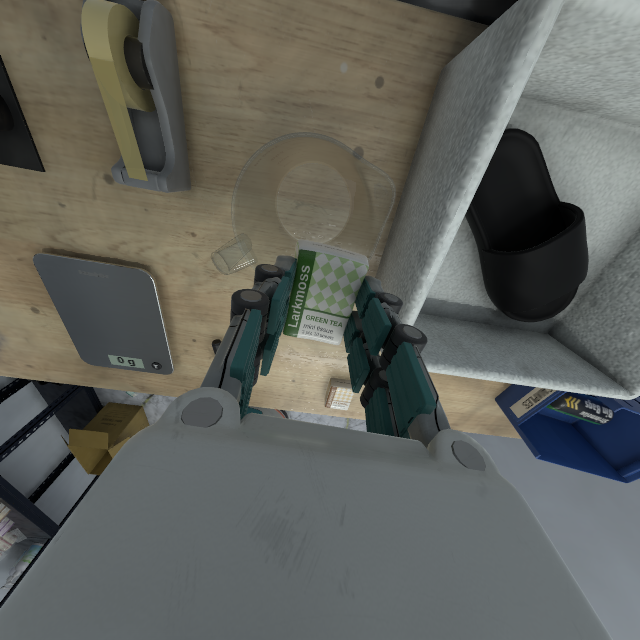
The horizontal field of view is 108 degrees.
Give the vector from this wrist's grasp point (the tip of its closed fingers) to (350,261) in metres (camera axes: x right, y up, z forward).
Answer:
(0.018, 0.031, -0.006)

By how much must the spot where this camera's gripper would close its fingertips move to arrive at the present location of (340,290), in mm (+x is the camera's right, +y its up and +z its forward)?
(12, 14, 3)

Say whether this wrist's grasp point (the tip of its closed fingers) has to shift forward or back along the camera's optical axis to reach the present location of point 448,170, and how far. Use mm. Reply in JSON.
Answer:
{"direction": "forward", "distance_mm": 44}

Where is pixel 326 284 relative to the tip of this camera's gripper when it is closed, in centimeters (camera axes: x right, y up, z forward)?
(0.3, 1.8, 0.2)

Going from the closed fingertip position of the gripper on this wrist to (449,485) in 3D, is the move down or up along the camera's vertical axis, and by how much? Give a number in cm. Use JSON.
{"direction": "down", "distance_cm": 3.9}

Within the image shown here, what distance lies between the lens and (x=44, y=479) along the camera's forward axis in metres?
1.830

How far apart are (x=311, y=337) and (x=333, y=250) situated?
0.213 ft

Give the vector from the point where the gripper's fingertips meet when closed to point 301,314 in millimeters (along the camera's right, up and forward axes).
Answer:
(-14, -2, 13)

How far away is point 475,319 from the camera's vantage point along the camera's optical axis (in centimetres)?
38.2

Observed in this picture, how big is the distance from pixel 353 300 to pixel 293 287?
0.041 m

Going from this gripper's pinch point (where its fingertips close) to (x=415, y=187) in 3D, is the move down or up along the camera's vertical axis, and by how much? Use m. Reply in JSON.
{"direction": "up", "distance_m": 0.141}

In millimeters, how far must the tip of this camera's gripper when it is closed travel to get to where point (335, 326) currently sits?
23

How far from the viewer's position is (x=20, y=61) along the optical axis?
240mm

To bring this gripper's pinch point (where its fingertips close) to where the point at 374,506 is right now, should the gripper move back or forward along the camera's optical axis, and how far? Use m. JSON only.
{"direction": "back", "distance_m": 0.109}

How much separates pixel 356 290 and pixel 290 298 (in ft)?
0.146

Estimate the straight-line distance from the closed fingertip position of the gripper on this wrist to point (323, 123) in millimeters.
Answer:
246

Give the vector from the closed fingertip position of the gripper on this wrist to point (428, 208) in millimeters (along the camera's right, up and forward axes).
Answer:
(101, 99, 69)

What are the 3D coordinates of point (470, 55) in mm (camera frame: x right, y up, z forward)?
(121, 213, 186)

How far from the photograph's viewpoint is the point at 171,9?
22.0 cm

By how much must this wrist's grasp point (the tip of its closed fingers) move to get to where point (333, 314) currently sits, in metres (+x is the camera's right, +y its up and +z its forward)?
(0.008, -0.002, 0.013)
